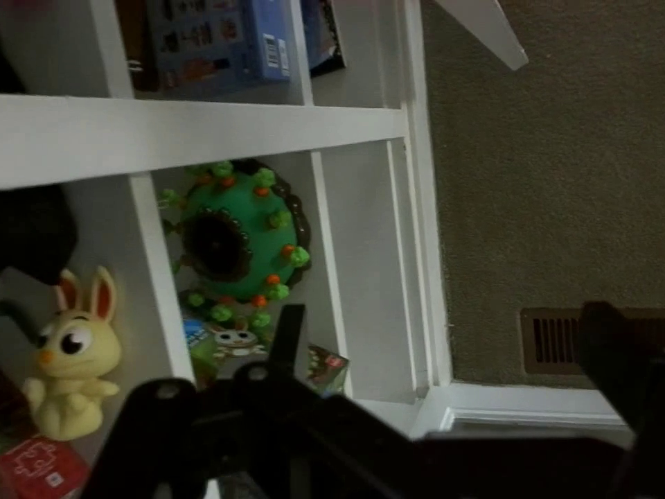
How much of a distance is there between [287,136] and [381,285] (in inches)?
19.13

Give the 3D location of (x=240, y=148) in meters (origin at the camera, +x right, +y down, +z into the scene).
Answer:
(-0.079, -0.086, 0.438)

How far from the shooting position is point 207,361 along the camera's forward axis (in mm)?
589

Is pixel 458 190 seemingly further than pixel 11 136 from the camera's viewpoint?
Yes

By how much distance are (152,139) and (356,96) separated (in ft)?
1.89

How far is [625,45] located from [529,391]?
0.58 meters

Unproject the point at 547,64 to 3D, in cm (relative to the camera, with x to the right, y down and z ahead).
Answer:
(35.5, -30.6, 83.0)

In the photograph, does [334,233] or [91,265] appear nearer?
[91,265]

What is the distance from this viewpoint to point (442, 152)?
939 millimetres

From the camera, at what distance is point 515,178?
894 mm

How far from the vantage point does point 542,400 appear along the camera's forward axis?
0.82 m

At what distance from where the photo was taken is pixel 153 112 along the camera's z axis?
0.35 m

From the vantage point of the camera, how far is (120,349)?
0.45m

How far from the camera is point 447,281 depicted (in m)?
1.00

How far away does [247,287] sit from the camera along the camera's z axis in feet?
2.11

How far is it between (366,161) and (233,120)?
485mm

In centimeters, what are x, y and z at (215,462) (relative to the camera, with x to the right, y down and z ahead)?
(-2.6, 4.8, 11.4)

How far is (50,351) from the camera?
417 mm

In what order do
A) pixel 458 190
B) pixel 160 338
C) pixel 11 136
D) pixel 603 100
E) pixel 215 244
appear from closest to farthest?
pixel 11 136, pixel 160 338, pixel 215 244, pixel 603 100, pixel 458 190

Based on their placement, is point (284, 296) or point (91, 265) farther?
point (284, 296)

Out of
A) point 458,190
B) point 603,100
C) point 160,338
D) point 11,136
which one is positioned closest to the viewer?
point 11,136

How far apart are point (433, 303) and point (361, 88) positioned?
1.360 ft

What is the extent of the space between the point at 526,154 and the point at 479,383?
0.46 m
